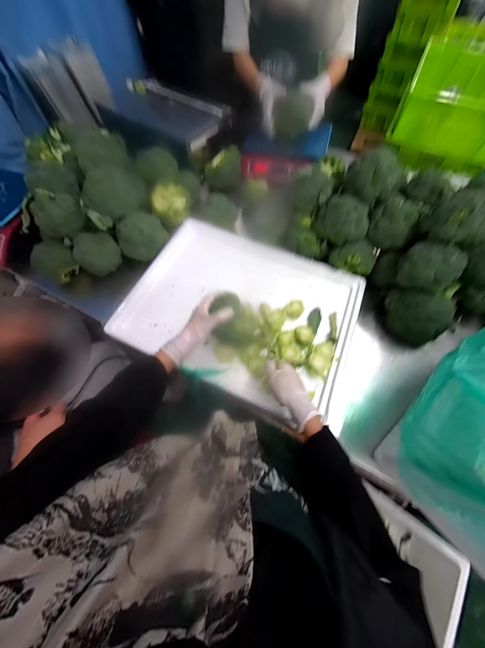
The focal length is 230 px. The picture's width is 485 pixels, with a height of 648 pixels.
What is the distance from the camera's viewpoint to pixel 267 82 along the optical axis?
775 mm

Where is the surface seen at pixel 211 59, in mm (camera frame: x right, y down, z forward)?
(-143, -1236, 1072)

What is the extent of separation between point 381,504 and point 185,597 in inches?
41.34

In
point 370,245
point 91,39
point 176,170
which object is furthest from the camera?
point 91,39

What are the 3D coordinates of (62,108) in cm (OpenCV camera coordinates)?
(-72.0, -86.3, 91.6)

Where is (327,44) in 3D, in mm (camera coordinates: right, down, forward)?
(305, -999, 817)

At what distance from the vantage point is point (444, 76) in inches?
42.93

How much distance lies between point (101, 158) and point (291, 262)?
0.62 m

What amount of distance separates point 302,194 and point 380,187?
18.0 cm

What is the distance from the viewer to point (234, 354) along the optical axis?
0.54 m

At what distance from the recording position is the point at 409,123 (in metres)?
0.91

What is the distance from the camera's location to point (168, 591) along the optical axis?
0.14 metres

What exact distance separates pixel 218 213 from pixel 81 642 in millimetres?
773

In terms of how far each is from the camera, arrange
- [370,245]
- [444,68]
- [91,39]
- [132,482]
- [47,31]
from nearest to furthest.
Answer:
[132,482], [370,245], [47,31], [91,39], [444,68]

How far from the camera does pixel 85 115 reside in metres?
0.98

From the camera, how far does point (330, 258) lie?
25.35 inches

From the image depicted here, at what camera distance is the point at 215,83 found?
44.38 inches

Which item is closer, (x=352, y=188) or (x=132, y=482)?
(x=132, y=482)

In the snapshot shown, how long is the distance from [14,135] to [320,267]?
1.28m

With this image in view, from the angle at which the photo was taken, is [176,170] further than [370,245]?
Yes

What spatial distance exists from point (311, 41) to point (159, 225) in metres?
0.87

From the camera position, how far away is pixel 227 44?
0.85 m

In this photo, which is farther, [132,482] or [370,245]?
[370,245]
